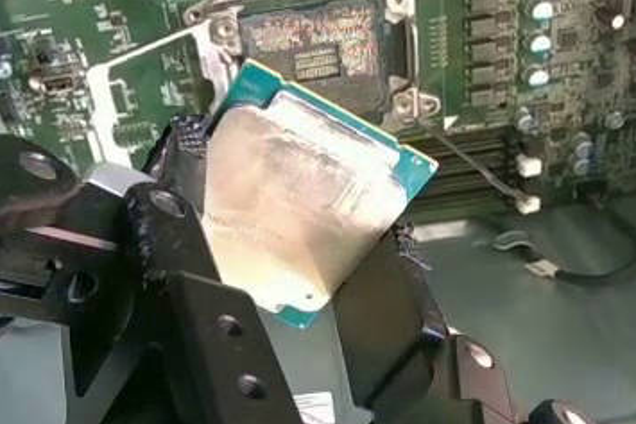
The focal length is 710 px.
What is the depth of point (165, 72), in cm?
30.8
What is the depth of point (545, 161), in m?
0.329
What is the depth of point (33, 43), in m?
0.302
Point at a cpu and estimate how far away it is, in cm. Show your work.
Location: (314, 185)
Edge pixels: (207, 152), (369, 246)
Size in the image = √((369 − 207)² + (246 − 152)²) = 187 px
Actual size ≈ 4.0 cm
Depth = focal length × actual size / size in the image = 710 × 4.0 / 187 = 15.2 cm
